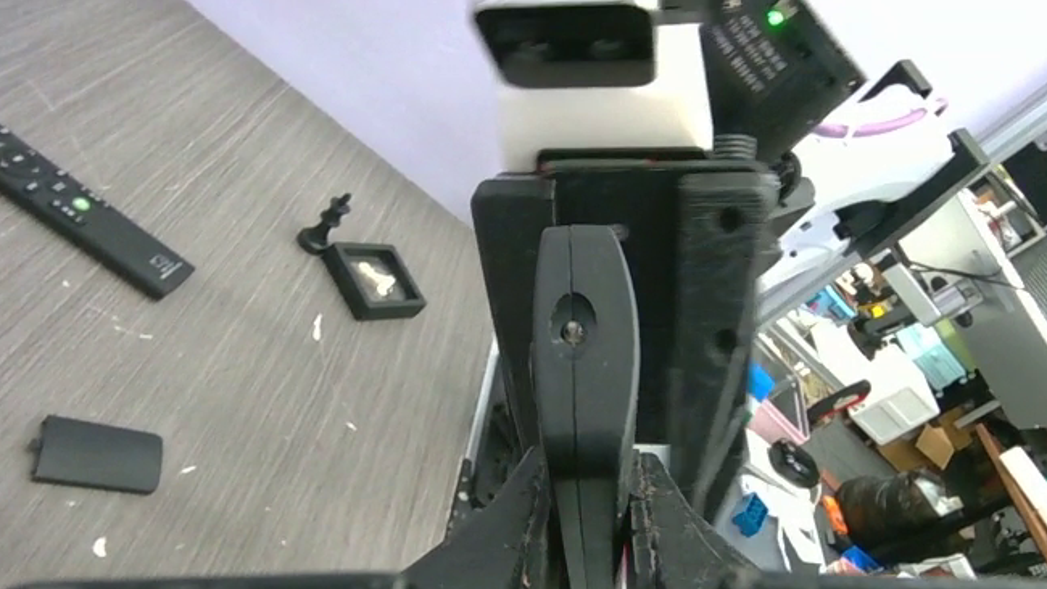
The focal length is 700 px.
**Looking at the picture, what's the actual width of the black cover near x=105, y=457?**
About 3.5 centimeters

